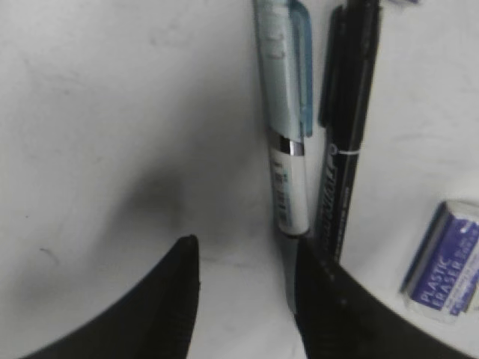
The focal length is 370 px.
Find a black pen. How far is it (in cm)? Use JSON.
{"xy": [355, 22], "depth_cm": 11.0}
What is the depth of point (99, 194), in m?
0.127
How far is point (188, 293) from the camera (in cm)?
10.0
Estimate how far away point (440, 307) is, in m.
0.154
